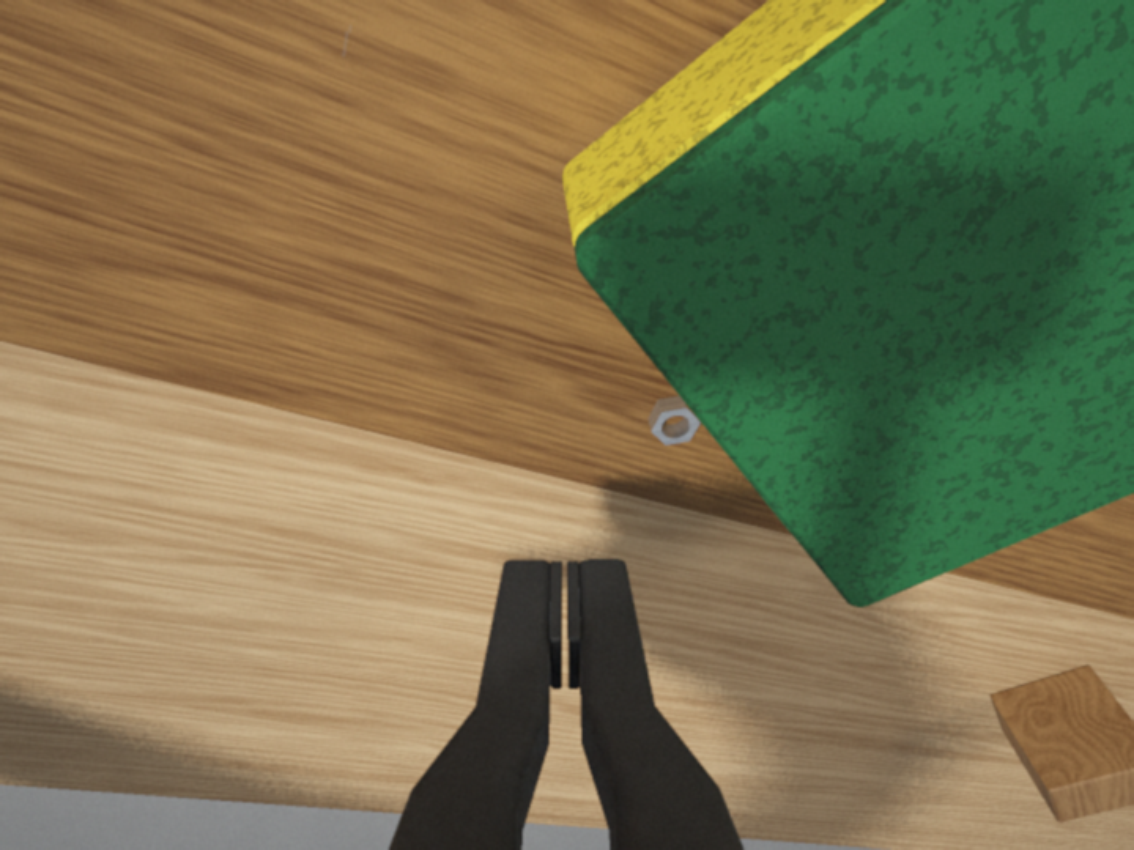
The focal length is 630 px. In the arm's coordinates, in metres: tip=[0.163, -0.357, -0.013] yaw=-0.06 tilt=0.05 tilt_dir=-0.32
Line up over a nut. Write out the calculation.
Nut: at (676, 428)
Where the gripper would land: (553, 418)
Gap right in the picture: about 0.029 m
Gap up in the picture: about -0.002 m
Picture right, in the arm's axes = (cos(yaw), sin(yaw)) = (cos(-0.06), sin(-0.06)) = (0.998, -0.060)
Picture up, in the arm's axes = (-sin(yaw), cos(yaw)) = (0.060, 0.998)
Move = gap right * picture right + gap up * picture up = 0.029 * (0.998, -0.060) + (-0.002) * (0.060, 0.998) = (0.029, -0.004) m
New position = tip + move = (0.163, -0.357) + (0.029, -0.004) = (0.192, -0.361) m
Distance to move = sqrt(0.029^2 + (-0.004)^2) = 0.029 m
Lined up before the move (within 0.02 m)? 0.029 >= 0.02, so no
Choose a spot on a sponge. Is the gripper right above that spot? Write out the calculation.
Sponge: at (889, 268)
Where the gripper would land: (553, 418)
Gap right in the picture: about 0.044 m
Gap up in the picture: about 0.053 m
Picture right, in the arm's axes = (cos(yaw), sin(yaw)) = (cos(-0.06), sin(-0.06)) = (0.998, -0.060)
Picture up, in the arm's axes = (-sin(yaw), cos(yaw)) = (0.060, 0.998)
Move = gap right * picture right + gap up * picture up = 0.044 * (0.998, -0.060) + 0.053 * (0.060, 0.998) = (0.047, 0.050) m
New position = tip + move = (0.163, -0.357) + (0.047, 0.050) = (0.210, -0.307) m
Distance to move = sqrt(0.047^2 + 0.050^2) = 0.069 m
Lined up (within 0.02 m)? 0.069 >= 0.02, so no
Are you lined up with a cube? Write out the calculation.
Cube: at (1071, 742)
Where the gripper would land: (553, 418)
Gap right in the picture: about 0.178 m
Gap up in the picture: about -0.134 m
Picture right, in the arm's axes = (cos(yaw), sin(yaw)) = (cos(-0.06), sin(-0.06)) = (0.998, -0.060)
Picture up, in the arm's axes = (-sin(yaw), cos(yaw)) = (0.060, 0.998)
Move = gap right * picture right + gap up * picture up = 0.178 * (0.998, -0.060) + (-0.134) * (0.060, 0.998) = (0.170, -0.144) m
New position = tip + move = (0.163, -0.357) + (0.170, -0.144) = (0.333, -0.501) m
Distance to move = sqrt(0.170^2 + (-0.144)^2) = 0.223 m
Lined up (within 0.02 m)? 0.223 >= 0.02, so no
